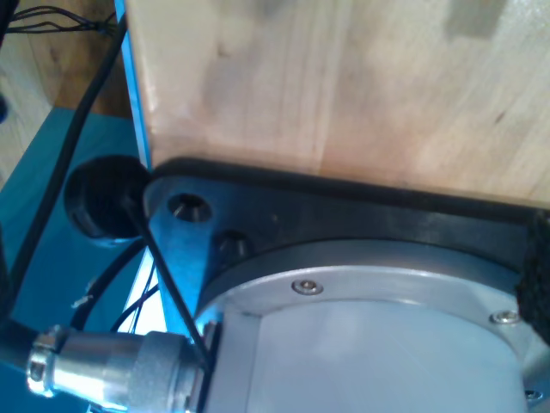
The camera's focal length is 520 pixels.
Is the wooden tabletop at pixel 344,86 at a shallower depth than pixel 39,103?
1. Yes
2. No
1
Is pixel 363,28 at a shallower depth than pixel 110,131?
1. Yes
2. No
1
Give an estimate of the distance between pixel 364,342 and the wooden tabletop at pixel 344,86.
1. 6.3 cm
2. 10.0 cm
1
